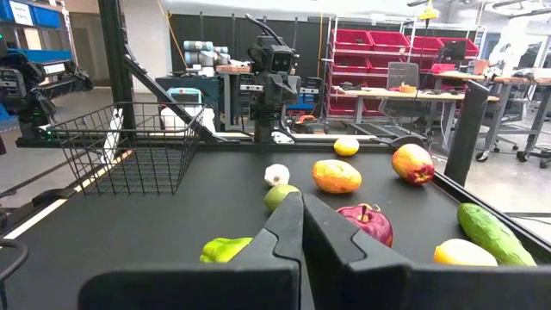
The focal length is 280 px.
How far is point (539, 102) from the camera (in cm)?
340.6
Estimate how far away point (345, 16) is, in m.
4.313
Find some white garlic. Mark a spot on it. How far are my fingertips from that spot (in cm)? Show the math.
Where the fingertips would meet: at (304, 204), depth: about 10.9 cm
White garlic: at (276, 175), depth: about 52.9 cm
Forward = object depth - fingertip depth = 52.9 - 10.9 = 42.0 cm
Right of the fingertips: about -1.2 cm
Down from the fingertips: about 1.7 cm
Straight-line distance = sqrt(forward^2 + right^2 + down^2) = sqrt(42.0^2 + (-1.2)^2 + 1.7^2) = 42.1 cm
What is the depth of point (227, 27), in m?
4.298
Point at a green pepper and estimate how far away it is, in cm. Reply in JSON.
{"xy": [222, 248], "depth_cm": 29.3}
